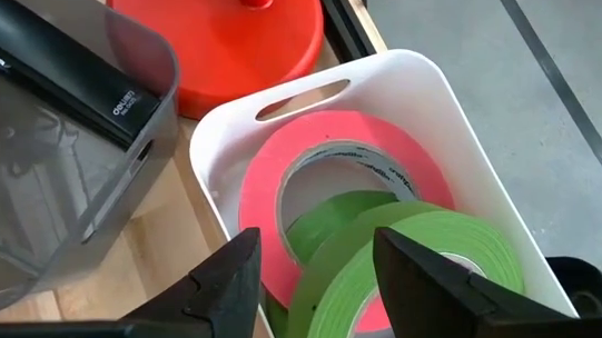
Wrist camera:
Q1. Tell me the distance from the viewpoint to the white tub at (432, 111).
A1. The depth is 0.206 m.

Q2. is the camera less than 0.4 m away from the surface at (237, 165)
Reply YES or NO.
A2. YES.

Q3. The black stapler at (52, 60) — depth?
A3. Depth: 0.185 m.

